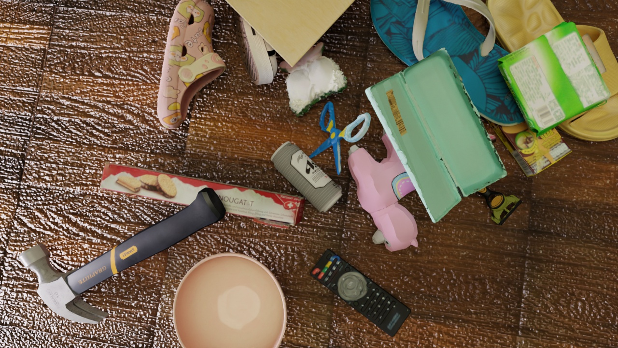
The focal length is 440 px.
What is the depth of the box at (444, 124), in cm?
56.1
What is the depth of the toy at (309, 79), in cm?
63.9
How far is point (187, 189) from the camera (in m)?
0.595
